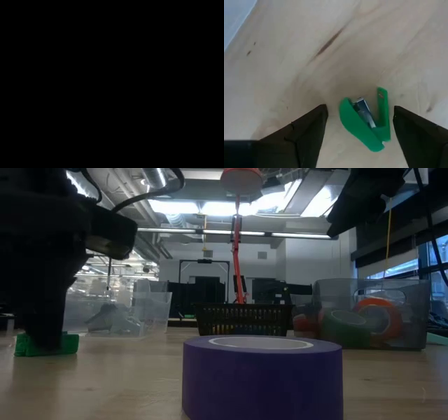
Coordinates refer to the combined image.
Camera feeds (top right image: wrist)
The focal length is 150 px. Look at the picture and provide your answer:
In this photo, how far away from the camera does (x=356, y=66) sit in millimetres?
97

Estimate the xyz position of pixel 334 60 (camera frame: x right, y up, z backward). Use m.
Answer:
(-0.001, 0.015, -0.096)

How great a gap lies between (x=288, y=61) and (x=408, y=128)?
8.2 centimetres

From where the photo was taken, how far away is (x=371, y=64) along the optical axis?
9.7 cm

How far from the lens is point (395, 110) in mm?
99

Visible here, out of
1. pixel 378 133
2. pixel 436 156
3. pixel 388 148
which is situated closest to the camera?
pixel 436 156

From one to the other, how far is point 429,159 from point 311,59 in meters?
0.082

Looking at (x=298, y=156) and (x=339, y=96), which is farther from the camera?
(x=339, y=96)

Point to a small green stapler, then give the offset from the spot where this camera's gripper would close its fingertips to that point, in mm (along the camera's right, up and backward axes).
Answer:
[364,123], offset (-1, -2, 25)

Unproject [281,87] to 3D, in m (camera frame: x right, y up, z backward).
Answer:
(-0.035, -0.003, -0.099)

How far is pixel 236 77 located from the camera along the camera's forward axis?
0.098 meters

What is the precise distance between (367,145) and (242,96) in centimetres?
8.5

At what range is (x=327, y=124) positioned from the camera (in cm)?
10.3

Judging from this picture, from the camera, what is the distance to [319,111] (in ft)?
0.306

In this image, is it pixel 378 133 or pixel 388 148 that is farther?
pixel 388 148

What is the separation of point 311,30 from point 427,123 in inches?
3.28

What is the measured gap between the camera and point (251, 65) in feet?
0.318

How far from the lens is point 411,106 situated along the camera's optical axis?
10.2cm
